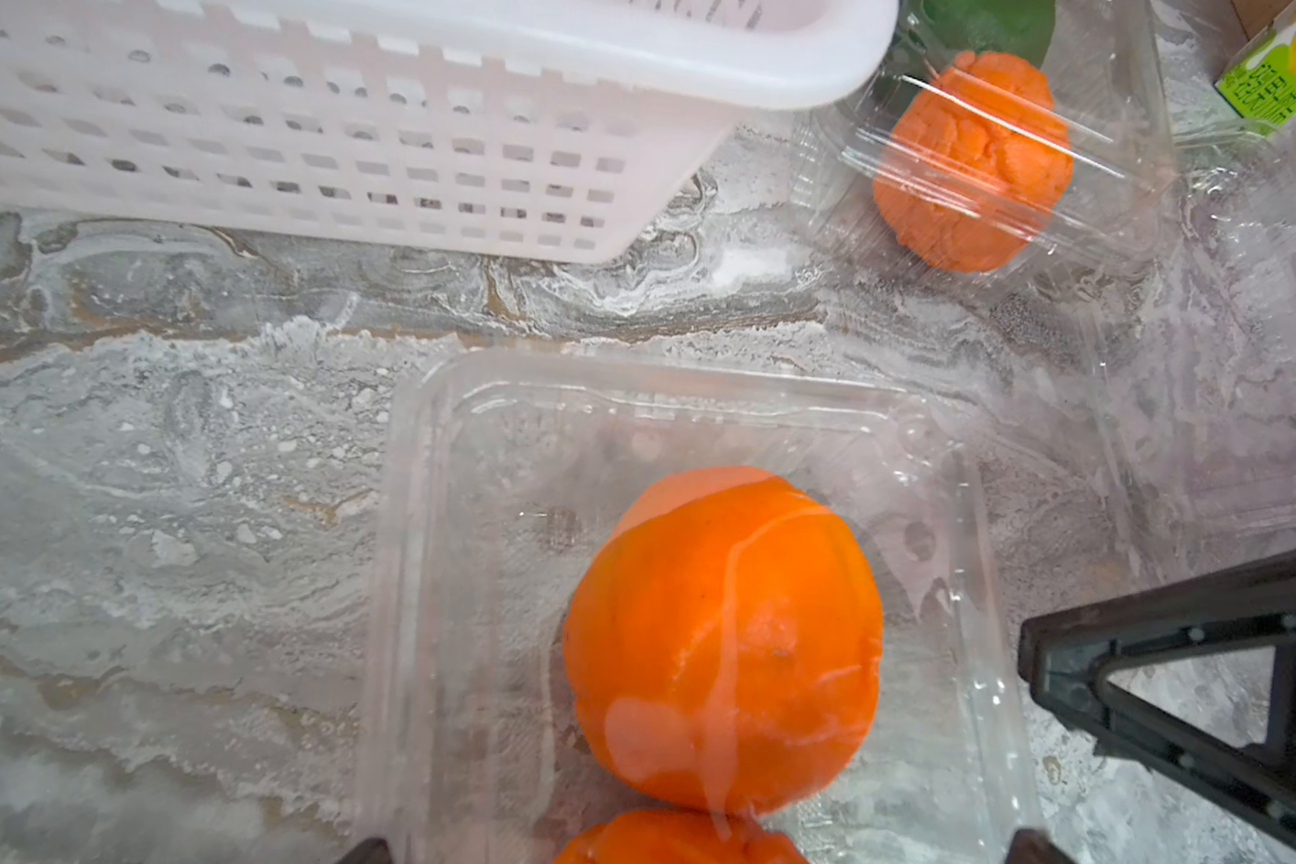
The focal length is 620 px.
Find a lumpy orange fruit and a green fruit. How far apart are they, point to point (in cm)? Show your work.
Lumpy orange fruit: at (969, 124), depth ≈ 20.7 cm
Green fruit: at (981, 13), depth ≈ 22.9 cm
Gap across the image ≈ 5.3 cm
Depth gap = 22.9 - 20.7 = 2.2 cm
Straight-line distance = sqrt(gap across the image^2 + depth gap^2) = sqrt(5.3^2 + 2.2^2) = 5.7 cm
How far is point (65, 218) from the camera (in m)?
0.166
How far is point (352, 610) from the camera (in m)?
0.161
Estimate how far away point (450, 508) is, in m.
0.175
